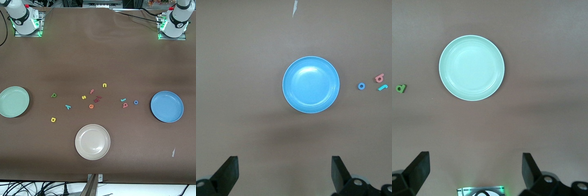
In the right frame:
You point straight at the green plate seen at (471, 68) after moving 36 mm left and 117 mm up.
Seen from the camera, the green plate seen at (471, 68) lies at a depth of 498 mm.
